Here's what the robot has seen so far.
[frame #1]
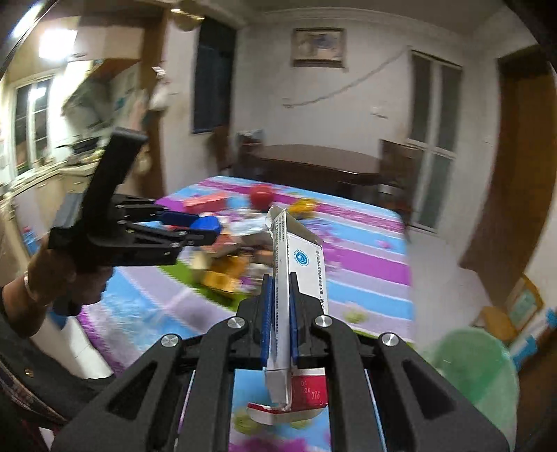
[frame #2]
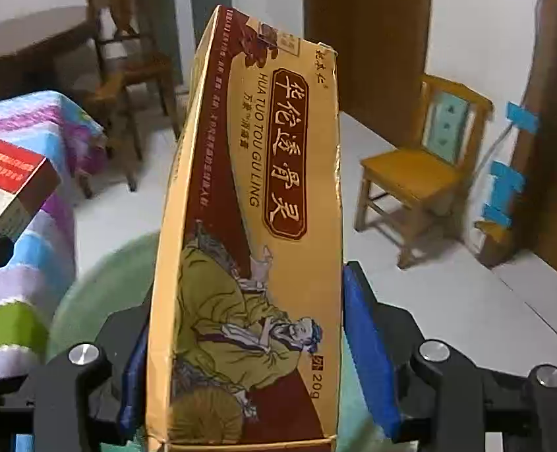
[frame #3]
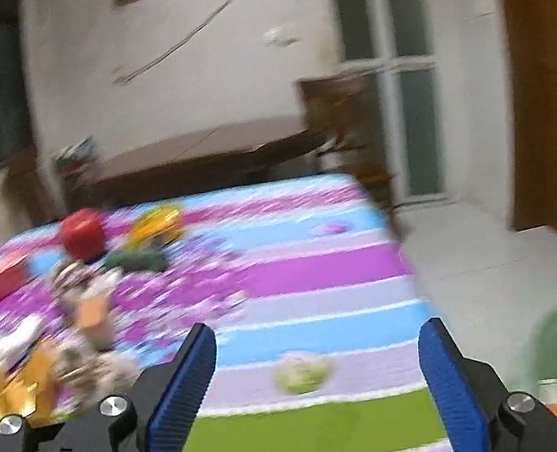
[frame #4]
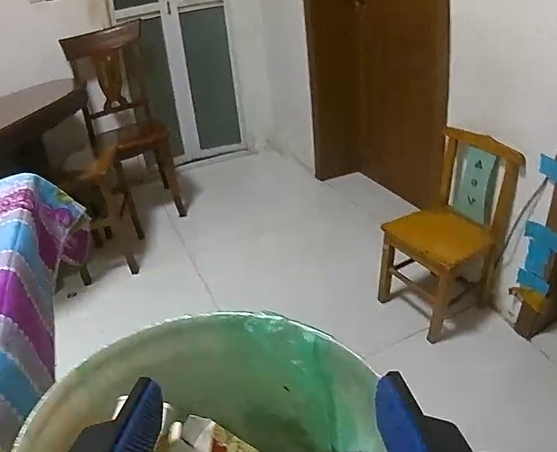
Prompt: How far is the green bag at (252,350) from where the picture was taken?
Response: 0.29 meters, roughly.

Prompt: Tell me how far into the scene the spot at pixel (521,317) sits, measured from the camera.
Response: Looks like 1.09 meters.

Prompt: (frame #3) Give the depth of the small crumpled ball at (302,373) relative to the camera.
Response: Roughly 0.24 meters from the viewpoint.

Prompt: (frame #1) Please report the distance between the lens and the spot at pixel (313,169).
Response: About 1.23 meters from the camera.

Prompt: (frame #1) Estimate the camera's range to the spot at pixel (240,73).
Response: It's 2.06 meters away.

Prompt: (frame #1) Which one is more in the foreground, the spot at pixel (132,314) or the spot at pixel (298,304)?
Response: The spot at pixel (298,304) is closer to the camera.

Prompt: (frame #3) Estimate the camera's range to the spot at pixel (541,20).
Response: It's 1.39 meters away.

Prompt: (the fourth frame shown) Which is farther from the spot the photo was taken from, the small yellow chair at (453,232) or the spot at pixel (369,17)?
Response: the spot at pixel (369,17)

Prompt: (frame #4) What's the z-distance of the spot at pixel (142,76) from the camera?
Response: Roughly 2.00 meters from the viewpoint.

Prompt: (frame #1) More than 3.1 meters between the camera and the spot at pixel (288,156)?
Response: nope

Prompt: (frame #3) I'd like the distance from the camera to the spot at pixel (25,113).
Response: 2.04 meters from the camera.

